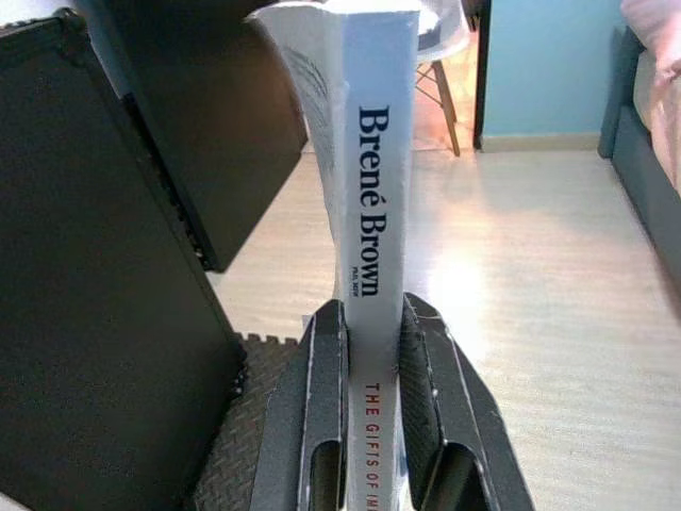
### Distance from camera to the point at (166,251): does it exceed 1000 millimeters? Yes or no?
No.

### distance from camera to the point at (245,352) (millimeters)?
1040 millimeters.

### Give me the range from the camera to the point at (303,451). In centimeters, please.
6.5 centimeters.

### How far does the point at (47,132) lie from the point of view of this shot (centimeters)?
53.7 centimeters.

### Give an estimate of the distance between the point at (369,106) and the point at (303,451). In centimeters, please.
5.2 centimeters.

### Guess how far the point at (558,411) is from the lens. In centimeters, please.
88.0 centimeters.

